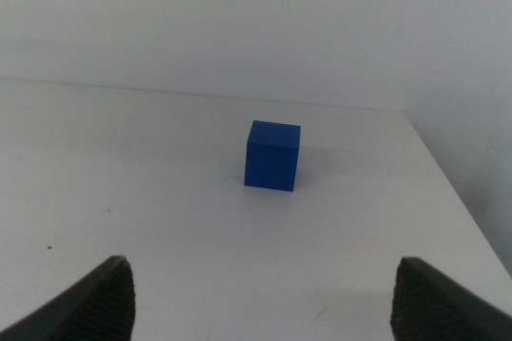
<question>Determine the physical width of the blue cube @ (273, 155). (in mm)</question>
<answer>52 millimeters</answer>
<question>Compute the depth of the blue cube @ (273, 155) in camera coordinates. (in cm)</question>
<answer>42.1 centimeters</answer>
